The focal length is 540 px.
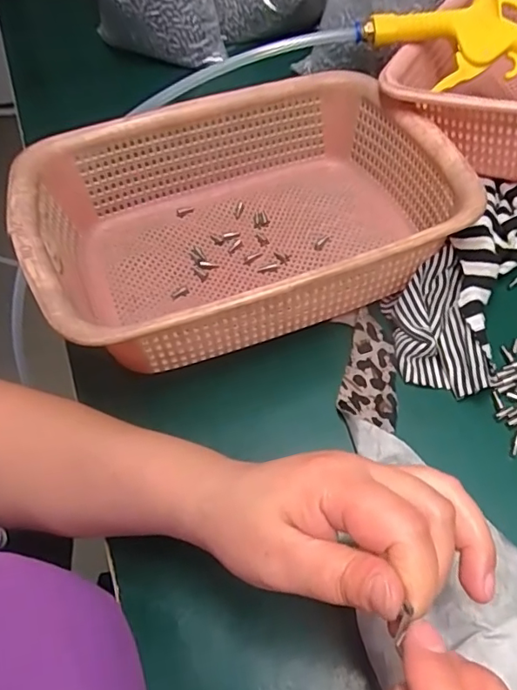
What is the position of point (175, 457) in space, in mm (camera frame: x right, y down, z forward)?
(-39, 56, 266)

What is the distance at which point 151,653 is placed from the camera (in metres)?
0.274

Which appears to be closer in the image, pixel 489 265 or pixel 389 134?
pixel 489 265

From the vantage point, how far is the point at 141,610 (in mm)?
287

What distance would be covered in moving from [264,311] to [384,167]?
209 mm

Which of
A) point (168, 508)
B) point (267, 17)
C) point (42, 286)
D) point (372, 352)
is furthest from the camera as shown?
point (267, 17)

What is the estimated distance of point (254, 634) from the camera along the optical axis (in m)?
0.272

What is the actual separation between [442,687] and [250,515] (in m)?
0.094

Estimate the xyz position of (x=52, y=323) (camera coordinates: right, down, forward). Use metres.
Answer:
(-0.111, -0.010, 0.314)

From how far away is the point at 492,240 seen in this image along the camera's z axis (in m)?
0.369

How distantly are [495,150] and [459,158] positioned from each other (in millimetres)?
57

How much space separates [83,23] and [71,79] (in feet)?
0.636

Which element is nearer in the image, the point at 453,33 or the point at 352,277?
the point at 352,277

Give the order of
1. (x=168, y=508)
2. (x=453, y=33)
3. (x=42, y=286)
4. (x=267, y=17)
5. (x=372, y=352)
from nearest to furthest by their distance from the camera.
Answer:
(x=168, y=508) < (x=42, y=286) < (x=372, y=352) < (x=453, y=33) < (x=267, y=17)

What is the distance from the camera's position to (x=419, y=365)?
1.168 ft

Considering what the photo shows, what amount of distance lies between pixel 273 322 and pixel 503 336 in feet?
0.533

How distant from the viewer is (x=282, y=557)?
0.661ft

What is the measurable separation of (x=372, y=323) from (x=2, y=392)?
0.782 feet

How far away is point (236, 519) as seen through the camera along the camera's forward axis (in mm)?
216

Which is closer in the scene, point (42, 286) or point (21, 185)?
point (42, 286)

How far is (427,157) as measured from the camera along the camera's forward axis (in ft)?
1.299

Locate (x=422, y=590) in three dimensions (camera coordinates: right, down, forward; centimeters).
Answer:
(5.8, 8.6, 17.5)

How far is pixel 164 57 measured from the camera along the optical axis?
64.9 cm
